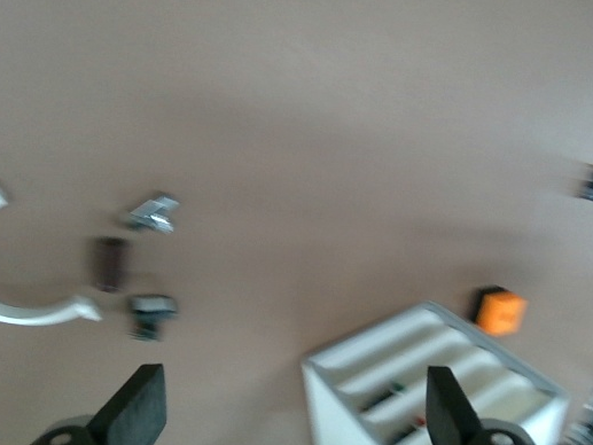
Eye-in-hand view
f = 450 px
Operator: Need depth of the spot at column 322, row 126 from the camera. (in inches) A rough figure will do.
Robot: Roughly 24 in.
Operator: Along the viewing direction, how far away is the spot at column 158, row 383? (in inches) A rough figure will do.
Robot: Roughly 6 in.
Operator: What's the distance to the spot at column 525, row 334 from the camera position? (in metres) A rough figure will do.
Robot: Roughly 1.08 m.
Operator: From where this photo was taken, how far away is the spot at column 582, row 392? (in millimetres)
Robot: Roughly 1388 mm.
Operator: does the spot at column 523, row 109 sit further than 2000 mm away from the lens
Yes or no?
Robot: No.
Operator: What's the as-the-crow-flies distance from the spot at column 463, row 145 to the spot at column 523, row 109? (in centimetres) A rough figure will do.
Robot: Roughly 15 cm.
